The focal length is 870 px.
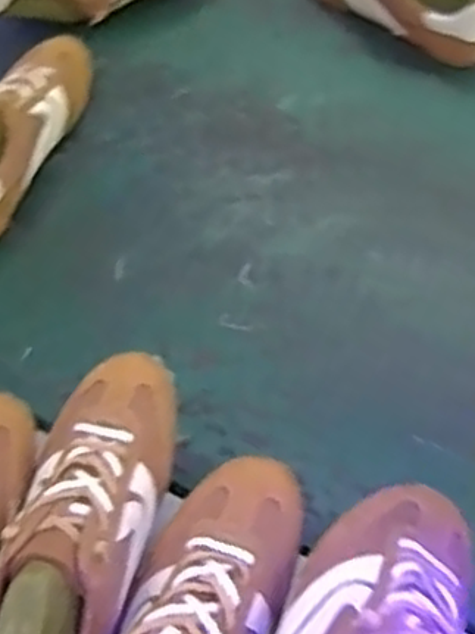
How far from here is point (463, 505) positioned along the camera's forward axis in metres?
0.650

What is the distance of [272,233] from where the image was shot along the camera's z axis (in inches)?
30.95

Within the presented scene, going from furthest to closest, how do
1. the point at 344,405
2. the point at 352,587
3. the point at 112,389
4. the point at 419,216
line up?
1. the point at 419,216
2. the point at 344,405
3. the point at 112,389
4. the point at 352,587

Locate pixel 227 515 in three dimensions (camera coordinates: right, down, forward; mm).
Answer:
(-6, 121, 565)

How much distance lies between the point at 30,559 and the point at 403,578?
213 mm

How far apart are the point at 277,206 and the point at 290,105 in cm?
13.6

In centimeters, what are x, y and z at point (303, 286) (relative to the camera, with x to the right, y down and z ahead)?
(5.8, -2.8, 75.9)

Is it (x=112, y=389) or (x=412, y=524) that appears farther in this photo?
(x=112, y=389)

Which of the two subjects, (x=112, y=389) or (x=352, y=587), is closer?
(x=352, y=587)

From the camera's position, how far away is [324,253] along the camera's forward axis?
0.775 meters

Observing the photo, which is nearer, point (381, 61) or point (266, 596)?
point (266, 596)

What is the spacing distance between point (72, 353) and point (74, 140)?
0.251m

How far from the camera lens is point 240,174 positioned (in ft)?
2.733

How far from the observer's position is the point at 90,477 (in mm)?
573

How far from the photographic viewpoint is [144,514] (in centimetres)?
58.9

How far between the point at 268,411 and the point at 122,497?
17.7 centimetres

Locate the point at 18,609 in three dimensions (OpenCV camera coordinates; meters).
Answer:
(-0.119, 0.157, 0.507)

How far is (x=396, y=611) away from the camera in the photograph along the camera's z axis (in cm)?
44.7

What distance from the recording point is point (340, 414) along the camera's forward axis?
0.704 metres

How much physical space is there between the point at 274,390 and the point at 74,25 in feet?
1.644

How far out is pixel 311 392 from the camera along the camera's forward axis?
2.344ft

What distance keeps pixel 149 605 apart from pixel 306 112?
51.3 cm

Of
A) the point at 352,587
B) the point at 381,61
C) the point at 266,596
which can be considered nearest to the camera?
the point at 352,587
